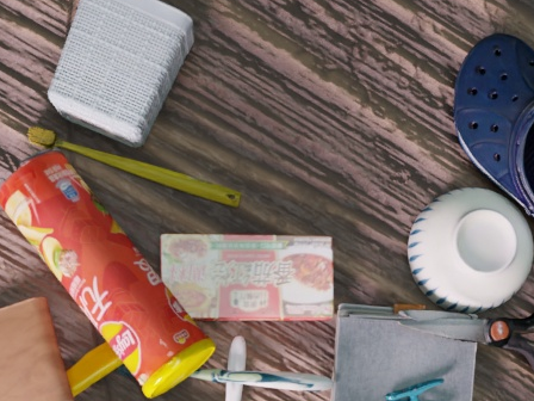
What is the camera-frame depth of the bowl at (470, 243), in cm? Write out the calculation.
Opposite edges: (406, 250), (533, 250)
Actual span across the line of sight ~ 11.6 cm
Span in pixels = 533 - 406 = 127 px
Focal length ~ 1090 px
Depth = focal length * actual span / span in pixels = 1090 * 11.6 / 127 = 99.6 cm
